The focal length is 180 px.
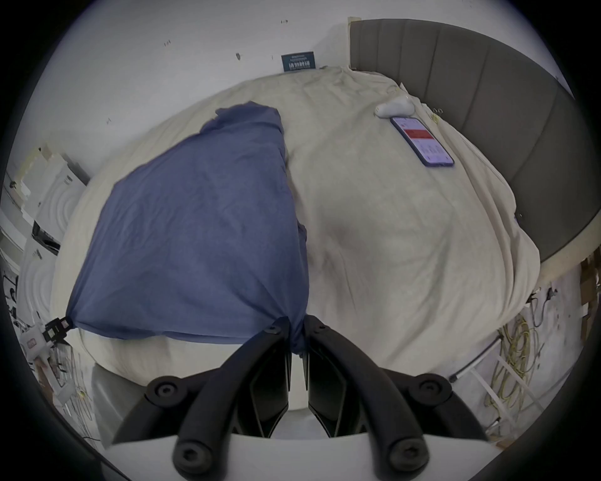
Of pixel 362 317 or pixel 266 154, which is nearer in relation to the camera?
pixel 362 317

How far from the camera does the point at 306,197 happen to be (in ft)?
0.796

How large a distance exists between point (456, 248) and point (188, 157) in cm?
51.7

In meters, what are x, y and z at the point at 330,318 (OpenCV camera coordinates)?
(0.032, 0.082, 0.175)

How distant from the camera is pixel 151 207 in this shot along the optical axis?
0.903 feet

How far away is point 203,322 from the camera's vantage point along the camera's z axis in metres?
0.175

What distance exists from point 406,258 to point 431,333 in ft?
0.315

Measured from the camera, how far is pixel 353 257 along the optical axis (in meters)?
0.200

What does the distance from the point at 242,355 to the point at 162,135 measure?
0.856 m

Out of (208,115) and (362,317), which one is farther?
(208,115)

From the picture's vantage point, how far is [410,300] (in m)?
0.169

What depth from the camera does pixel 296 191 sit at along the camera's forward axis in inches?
9.80

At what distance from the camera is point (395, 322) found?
162 mm

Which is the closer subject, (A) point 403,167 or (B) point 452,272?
(B) point 452,272

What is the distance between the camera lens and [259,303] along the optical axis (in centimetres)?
17.9

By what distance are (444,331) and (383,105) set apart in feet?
1.428

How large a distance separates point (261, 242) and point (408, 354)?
0.213 meters

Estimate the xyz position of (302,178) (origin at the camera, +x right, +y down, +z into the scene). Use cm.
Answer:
(0.3, -9.5, 25.8)

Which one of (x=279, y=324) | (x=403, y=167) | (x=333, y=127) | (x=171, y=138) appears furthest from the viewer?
(x=171, y=138)

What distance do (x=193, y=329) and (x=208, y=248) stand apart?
0.106 m

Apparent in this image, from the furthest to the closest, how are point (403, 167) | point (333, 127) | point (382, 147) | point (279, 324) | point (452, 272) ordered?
point (333, 127) > point (382, 147) > point (403, 167) > point (452, 272) > point (279, 324)

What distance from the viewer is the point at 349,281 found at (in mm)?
189

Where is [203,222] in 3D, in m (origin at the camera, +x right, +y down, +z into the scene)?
(-0.144, -0.028, 0.239)
